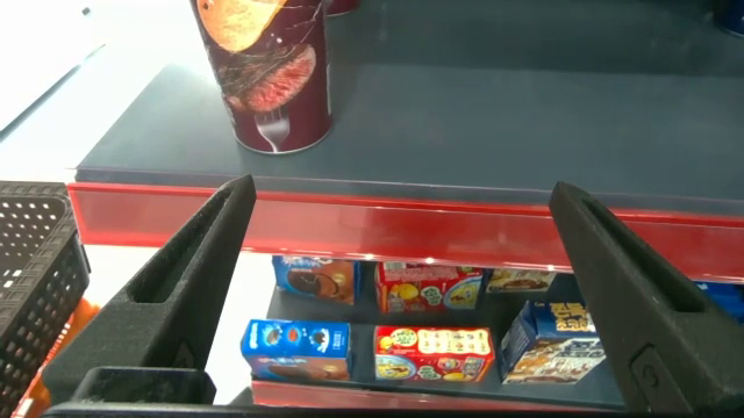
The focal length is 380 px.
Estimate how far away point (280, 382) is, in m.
0.456
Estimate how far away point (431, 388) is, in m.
0.450
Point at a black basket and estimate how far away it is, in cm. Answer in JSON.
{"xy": [44, 268], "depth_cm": 23.7}
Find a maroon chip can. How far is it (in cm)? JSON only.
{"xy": [262, 34], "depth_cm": 17.5}
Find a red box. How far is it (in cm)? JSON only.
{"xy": [422, 353], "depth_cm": 42.0}
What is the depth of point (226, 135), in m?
0.233
